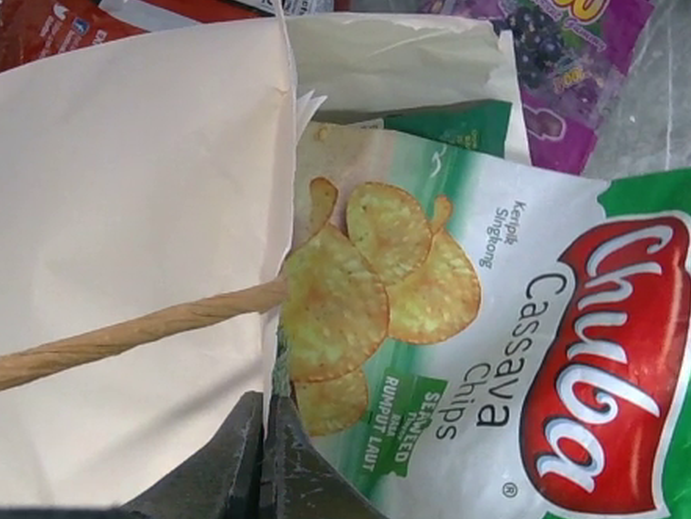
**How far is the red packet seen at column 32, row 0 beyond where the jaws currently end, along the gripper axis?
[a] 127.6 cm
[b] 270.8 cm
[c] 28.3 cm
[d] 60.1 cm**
[c]

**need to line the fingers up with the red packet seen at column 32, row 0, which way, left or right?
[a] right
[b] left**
[b]

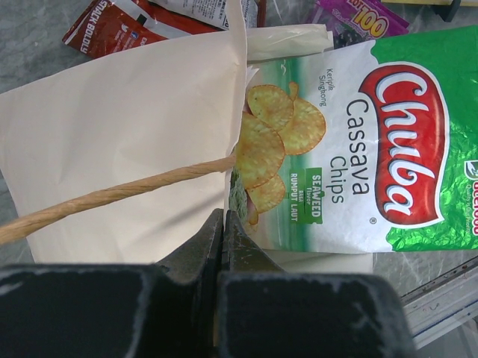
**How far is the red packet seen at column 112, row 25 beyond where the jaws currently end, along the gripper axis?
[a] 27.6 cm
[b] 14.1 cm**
[a]

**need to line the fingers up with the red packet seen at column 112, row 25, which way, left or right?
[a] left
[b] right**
[a]

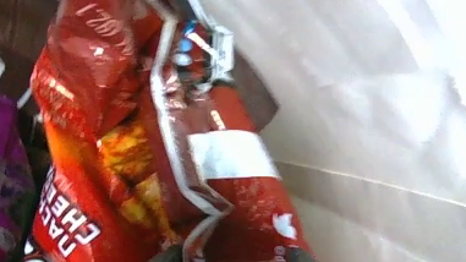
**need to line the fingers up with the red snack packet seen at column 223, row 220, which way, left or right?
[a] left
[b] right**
[a]

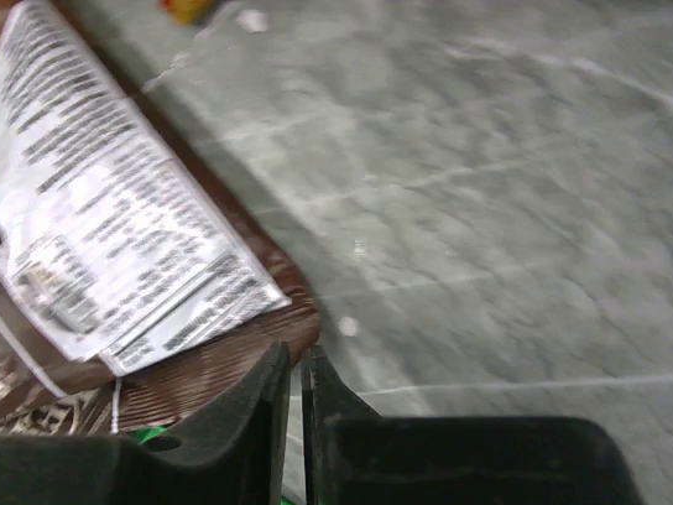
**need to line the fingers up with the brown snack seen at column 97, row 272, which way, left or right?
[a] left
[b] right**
[a]

